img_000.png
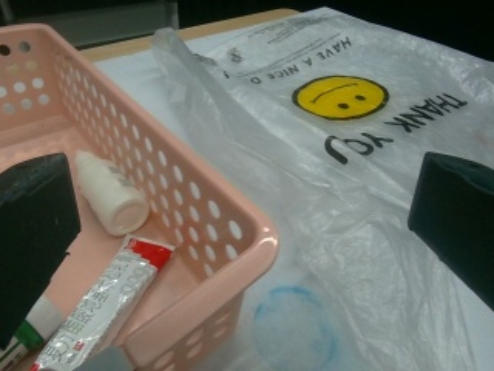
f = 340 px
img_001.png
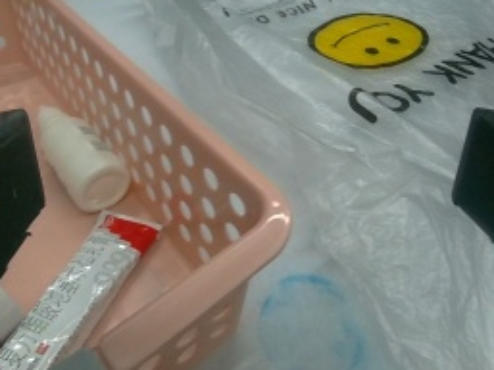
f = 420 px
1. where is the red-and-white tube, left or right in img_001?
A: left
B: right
A
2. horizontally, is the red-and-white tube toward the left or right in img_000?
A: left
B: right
A
